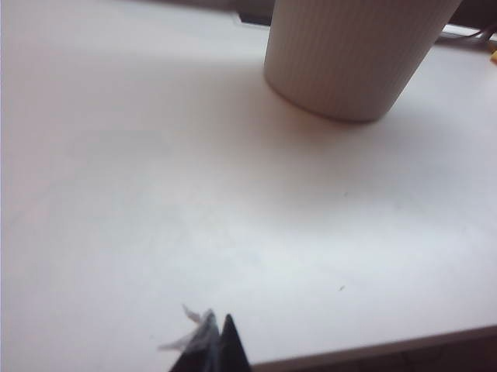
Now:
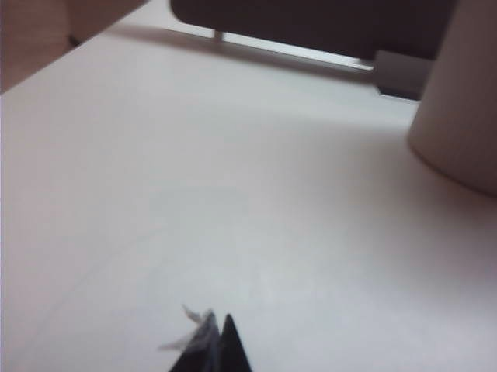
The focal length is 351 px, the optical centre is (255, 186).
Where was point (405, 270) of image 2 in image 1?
[252, 209]
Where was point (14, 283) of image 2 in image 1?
out of view
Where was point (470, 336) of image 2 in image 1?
[304, 259]
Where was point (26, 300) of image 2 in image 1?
out of view
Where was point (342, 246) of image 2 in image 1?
[192, 196]
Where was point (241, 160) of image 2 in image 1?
[83, 117]
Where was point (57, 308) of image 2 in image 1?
out of view
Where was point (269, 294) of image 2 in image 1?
[108, 260]
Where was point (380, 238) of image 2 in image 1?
[231, 181]
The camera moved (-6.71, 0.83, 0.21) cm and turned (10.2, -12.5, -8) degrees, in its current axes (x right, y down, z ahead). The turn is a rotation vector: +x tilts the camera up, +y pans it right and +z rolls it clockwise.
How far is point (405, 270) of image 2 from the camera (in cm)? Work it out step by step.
Match in image 1: (252, 209)
Lens distortion: small
Without the rotation = (252, 209) rotated by (-10.2, 12.5, 8) degrees = (323, 279)
Disparity in x = 323 − 405 = -82 px
Pixels from centre = 323 − 255 = 68 px
Depth = (focal length × move right − pixels from centre × move ahead) / disparity = (351 × (-6.71) − 68 × 0.21) / (-82) = (-2355.21 − 14.28) / (-82) = -2369.49 / (-82) = 28.9 cm
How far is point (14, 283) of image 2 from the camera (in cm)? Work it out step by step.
Match in image 1: out of view, so can't triangulate
Depth by eye ≈ 22.7 cm
